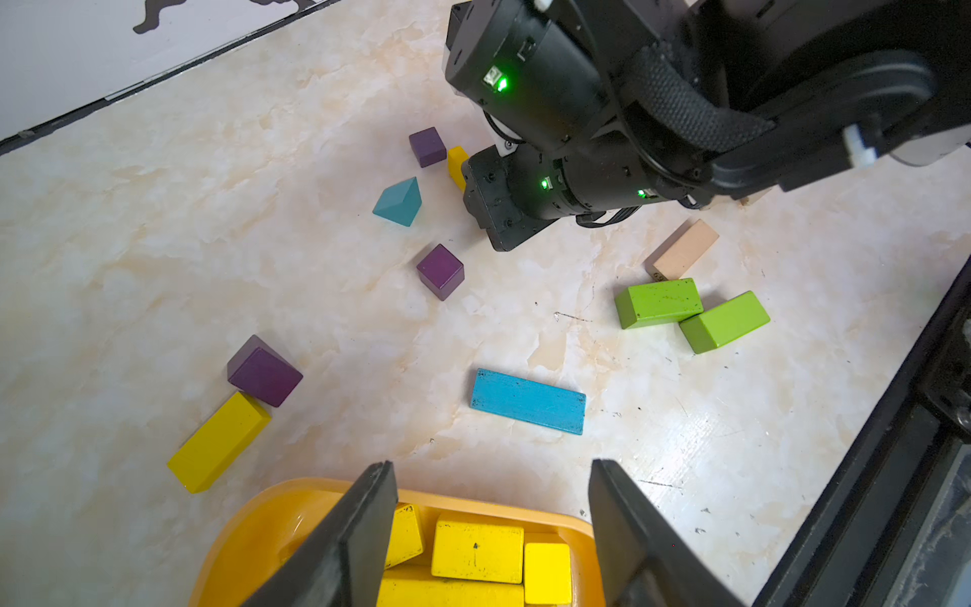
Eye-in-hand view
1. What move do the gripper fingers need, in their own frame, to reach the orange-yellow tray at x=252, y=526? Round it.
Left by 14 cm, down by 12 cm and forward by 6 cm
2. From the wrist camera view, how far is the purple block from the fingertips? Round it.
24 cm
